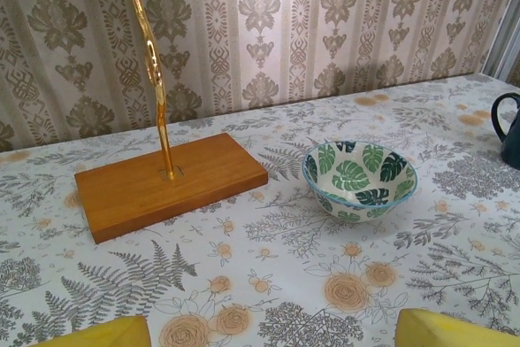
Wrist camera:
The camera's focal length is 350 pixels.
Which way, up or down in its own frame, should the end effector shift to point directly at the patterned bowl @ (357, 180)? down
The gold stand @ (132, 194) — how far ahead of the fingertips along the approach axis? 29.1 centimetres
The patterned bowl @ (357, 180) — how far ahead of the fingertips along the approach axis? 32.4 centimetres
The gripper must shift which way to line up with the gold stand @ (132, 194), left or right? left
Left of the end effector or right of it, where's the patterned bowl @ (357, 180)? right
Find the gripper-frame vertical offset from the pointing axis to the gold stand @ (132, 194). down 9.2 centimetres
